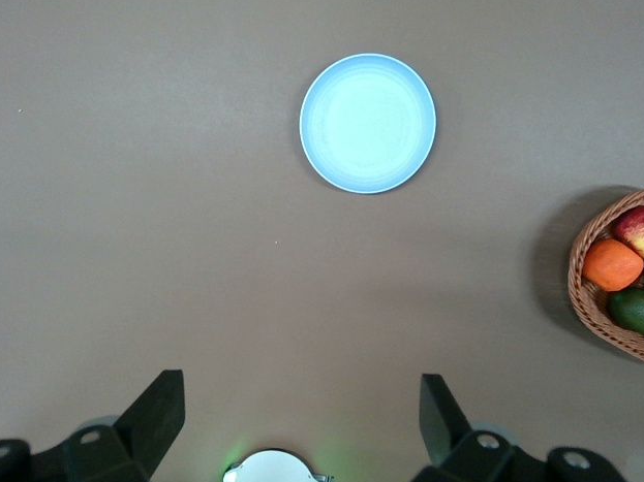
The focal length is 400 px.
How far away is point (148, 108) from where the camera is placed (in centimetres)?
62.2

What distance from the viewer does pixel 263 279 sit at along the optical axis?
0.665m

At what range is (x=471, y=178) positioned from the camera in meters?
0.615

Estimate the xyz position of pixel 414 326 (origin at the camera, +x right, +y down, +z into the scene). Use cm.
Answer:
(15.4, 14.4, 66.6)

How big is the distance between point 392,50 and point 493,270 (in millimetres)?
376

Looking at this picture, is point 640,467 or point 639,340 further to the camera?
point 640,467

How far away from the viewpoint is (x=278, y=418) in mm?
713

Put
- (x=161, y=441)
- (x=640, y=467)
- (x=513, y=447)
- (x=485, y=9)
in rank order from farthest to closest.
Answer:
1. (x=640, y=467)
2. (x=485, y=9)
3. (x=161, y=441)
4. (x=513, y=447)

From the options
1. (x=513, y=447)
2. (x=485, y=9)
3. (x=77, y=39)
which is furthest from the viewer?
(x=77, y=39)

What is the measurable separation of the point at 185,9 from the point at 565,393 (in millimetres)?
870

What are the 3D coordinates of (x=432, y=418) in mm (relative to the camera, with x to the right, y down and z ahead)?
(36, 58, 130)

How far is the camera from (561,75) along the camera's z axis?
0.580 meters

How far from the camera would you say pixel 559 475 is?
90 mm

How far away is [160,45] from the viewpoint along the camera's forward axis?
1.981ft

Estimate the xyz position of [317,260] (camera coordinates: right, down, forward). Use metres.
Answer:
(-0.007, 0.032, 0.654)

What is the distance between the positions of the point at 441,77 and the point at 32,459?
0.624m

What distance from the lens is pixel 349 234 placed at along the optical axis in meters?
0.642

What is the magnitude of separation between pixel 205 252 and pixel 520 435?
633 mm

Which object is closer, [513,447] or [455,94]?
[513,447]

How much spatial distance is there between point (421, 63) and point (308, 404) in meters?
0.588

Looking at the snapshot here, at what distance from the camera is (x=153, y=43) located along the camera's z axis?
604 mm

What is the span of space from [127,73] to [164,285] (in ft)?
1.109
